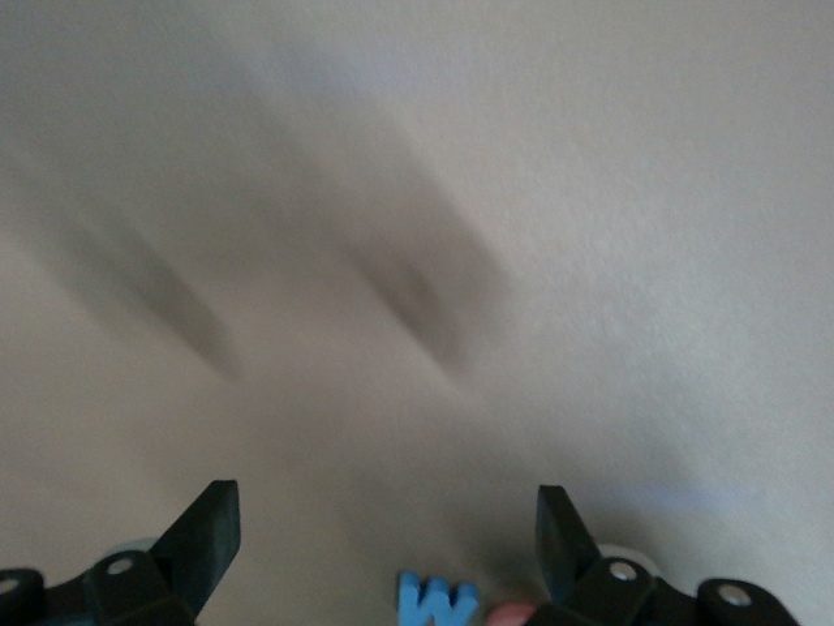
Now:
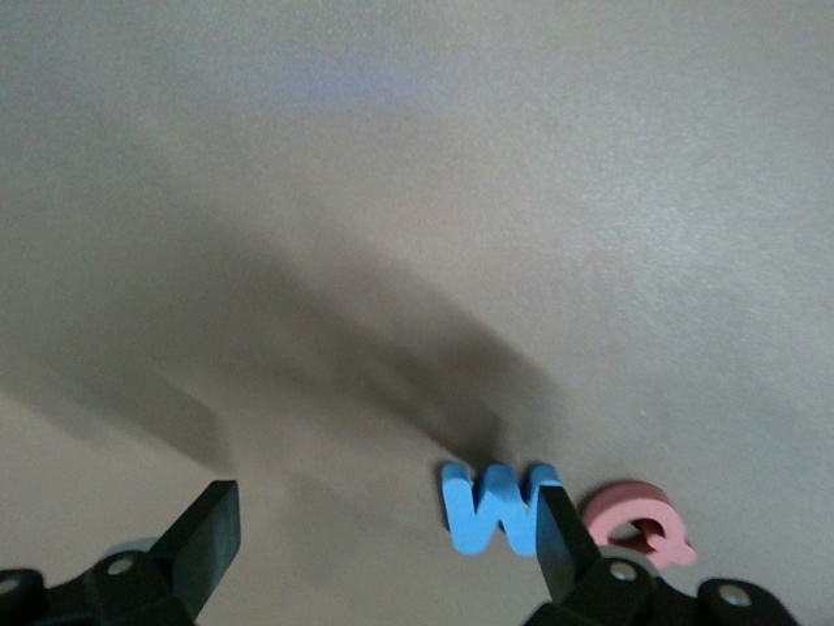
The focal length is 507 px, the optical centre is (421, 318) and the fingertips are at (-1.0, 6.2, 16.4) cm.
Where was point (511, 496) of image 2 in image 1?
[443, 599]
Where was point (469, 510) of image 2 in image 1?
[414, 604]
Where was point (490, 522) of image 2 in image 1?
[426, 614]
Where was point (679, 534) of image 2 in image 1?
out of view
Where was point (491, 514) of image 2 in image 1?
[428, 609]
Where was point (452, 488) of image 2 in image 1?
[406, 590]
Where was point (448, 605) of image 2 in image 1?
out of view
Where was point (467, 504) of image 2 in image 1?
[413, 600]
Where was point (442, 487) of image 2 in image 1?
[399, 589]
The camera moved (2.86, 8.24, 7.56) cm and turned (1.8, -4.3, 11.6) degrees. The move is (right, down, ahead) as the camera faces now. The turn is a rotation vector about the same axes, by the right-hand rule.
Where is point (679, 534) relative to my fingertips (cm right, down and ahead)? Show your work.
Match in image 1: out of view, so can't triangulate
Depth ≈ 16.6 cm
Right of the camera ≈ 8.6 cm
Down from the camera ≈ 7.1 cm
From the fingertips = (right, down, depth) − fingertips = (8.6, 7.1, 16.6) − (-1.0, 6.2, 16.4) = (9.6, 0.9, 0.2) cm
Would closing now pinch that exact spot? no
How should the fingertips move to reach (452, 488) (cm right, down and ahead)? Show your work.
Match in image 1: (406, 590)
Lens distortion: small
Without the rotation = (406, 590) rotated by (-1.8, 4.3, -11.6) degrees = (502, 606)
Shift in y = 606 − 488 = 118 px
Pixels from centre = 606 − 318 = 288 px
Depth = (focal length × move down − pixels from centre × move ahead) / shift = (507 × 8.24 − 288 × 7.56) / 118 = (4177.68 − 2177.28) / 118 = 2000.4 / 118 = 17.0 cm
Right of the camera = (x − centre x) × depth / focal length = (452 − 421) × 17.0 / 507 = 1.0 cm
Down from the camera = (y − centre y) × depth / focal length = (488 − 318) × 17.0 / 507 = 5.7 cm
From the fingertips = (right, down, depth) − fingertips = (1.0, 5.7, 17.0) − (-1.0, 6.2, 16.4) = (2.0, -0.5, 0.6) cm
Would closing now pinch that exact spot? maybe
